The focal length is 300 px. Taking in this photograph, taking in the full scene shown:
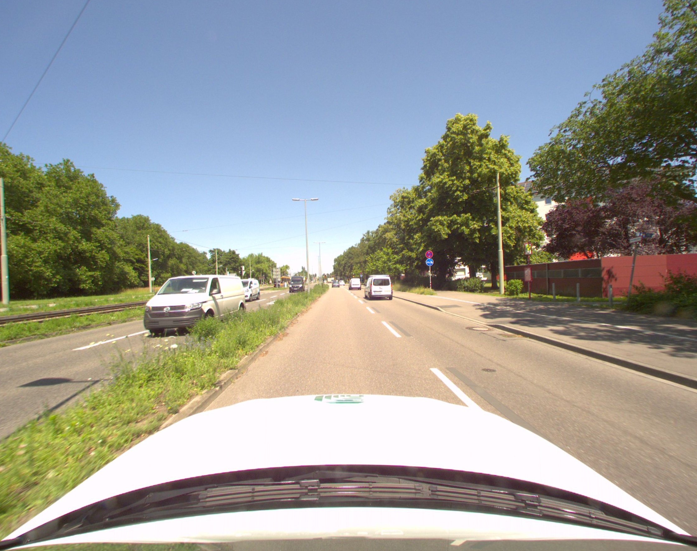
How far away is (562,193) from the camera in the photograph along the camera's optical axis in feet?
49.2

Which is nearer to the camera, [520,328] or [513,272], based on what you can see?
[520,328]

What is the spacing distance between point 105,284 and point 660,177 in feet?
221

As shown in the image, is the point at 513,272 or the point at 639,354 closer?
the point at 639,354

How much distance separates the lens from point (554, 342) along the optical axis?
23.4ft

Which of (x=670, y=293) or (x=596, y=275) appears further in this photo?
(x=596, y=275)

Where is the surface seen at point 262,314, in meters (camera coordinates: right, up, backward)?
(-2.66, -1.18, -9.15)

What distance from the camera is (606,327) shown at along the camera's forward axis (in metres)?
8.12

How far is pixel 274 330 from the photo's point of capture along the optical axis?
8.09 metres

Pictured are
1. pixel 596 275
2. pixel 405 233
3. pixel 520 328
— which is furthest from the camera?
pixel 405 233

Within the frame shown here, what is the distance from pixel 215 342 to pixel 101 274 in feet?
186

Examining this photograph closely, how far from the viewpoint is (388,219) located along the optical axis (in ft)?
177

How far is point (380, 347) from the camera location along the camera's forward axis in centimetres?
691

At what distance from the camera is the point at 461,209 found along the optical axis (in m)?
28.4

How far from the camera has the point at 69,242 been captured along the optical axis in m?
41.2

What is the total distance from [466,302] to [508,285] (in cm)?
603

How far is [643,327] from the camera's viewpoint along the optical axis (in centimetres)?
786

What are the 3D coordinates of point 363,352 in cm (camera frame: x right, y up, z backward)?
(29, -156, -626)

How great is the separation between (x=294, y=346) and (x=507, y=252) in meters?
28.1

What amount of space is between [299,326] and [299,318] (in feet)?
7.03

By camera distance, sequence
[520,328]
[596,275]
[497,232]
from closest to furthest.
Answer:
[520,328], [596,275], [497,232]

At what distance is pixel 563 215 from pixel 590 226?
17.4ft

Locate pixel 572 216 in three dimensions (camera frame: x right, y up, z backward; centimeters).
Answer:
(2473, 641, -3507)
